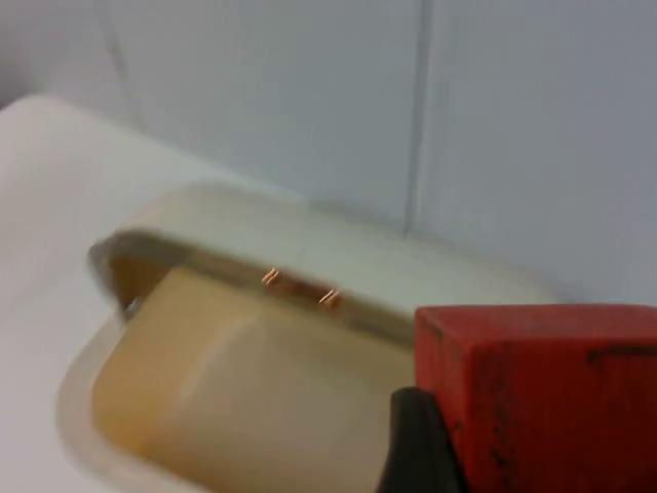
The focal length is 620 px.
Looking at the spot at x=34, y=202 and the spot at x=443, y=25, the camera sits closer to the spot at x=443, y=25.
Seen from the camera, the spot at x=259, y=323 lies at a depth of 26 inches.
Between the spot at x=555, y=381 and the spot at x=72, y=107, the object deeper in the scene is the spot at x=72, y=107.
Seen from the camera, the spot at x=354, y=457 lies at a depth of 22 inches.
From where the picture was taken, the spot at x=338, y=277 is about 29 inches away.
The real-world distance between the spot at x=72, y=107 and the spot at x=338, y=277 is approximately 19 inches.
